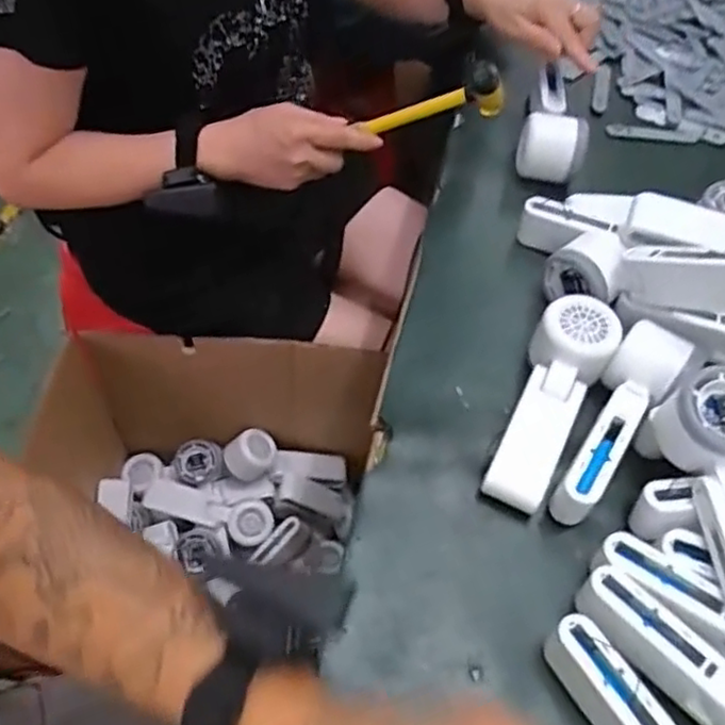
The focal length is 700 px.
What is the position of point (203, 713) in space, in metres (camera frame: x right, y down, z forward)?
(-0.070, 0.155, 0.306)

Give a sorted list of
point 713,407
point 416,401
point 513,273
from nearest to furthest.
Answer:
1. point 713,407
2. point 416,401
3. point 513,273

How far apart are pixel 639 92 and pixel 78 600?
0.730 meters

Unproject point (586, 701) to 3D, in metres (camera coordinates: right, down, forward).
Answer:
(0.130, 0.198, 0.405)

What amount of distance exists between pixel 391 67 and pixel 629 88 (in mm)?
545

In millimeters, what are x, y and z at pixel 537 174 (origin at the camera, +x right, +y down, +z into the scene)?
(163, -176, 651)

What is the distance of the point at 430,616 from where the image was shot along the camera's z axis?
0.434m

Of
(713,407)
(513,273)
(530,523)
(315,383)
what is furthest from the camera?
(315,383)

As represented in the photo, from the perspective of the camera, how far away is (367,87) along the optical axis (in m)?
1.224

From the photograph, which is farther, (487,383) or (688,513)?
(487,383)

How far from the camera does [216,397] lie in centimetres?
89.6

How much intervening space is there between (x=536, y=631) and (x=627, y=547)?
0.078 meters

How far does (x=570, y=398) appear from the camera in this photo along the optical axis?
1.612 feet

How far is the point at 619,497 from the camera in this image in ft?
1.596

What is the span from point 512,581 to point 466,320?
217mm

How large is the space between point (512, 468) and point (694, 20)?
26.64 inches

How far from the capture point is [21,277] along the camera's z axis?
57.11 inches

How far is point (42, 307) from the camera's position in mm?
1413

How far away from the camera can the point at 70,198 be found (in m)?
0.664

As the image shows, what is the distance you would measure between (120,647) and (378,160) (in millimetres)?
655

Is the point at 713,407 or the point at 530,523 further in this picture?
the point at 530,523

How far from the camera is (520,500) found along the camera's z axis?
1.512 ft

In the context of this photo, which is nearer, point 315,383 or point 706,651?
point 706,651
